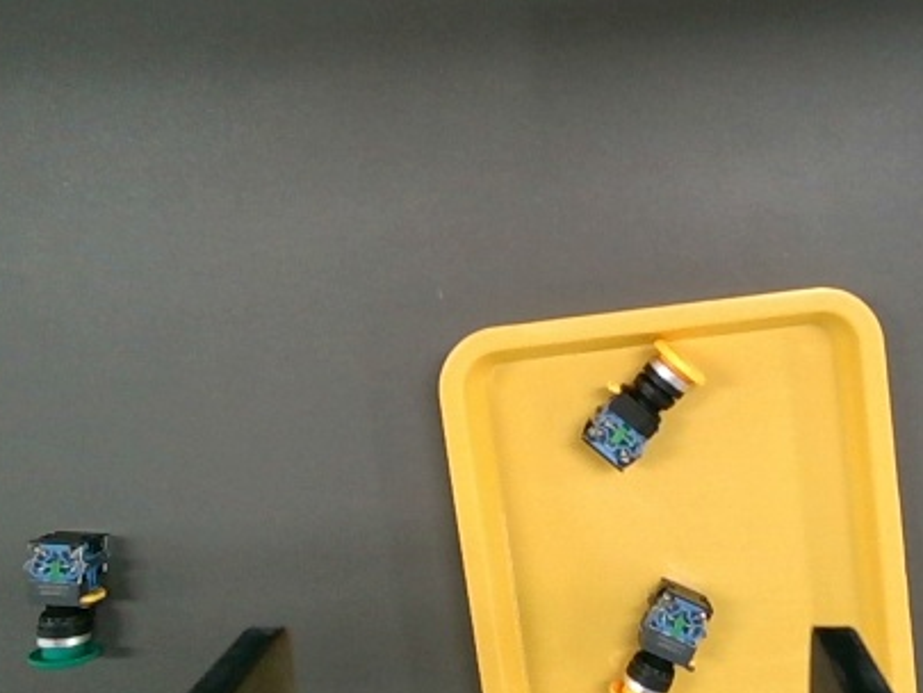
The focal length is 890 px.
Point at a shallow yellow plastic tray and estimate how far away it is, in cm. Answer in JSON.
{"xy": [760, 502], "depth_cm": 55.6}
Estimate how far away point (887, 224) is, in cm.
54.3
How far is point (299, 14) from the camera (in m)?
0.53
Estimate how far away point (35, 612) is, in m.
0.56
